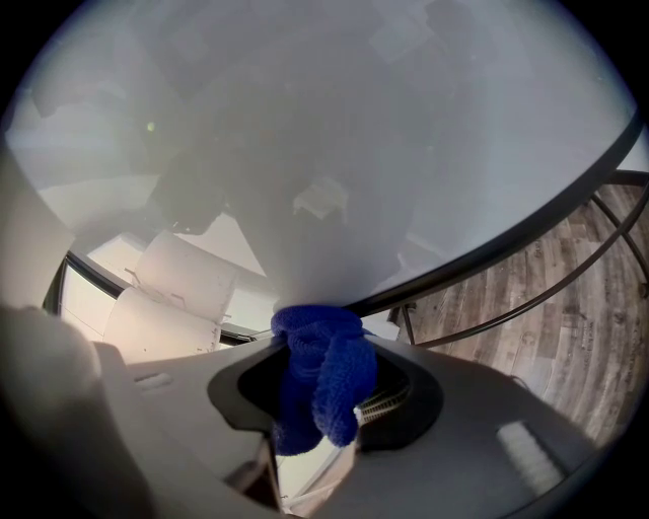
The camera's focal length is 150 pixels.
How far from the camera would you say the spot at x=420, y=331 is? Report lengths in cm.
Roughly 72.0 centimeters

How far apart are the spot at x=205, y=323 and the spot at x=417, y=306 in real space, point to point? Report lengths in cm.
Roughly 98.2 centimeters

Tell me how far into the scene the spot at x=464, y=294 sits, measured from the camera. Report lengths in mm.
Roughly 625 millimeters

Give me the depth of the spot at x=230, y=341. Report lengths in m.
Roughly 0.200 meters

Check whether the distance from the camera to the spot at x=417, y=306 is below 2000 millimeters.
Yes

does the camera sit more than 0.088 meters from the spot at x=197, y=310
Yes

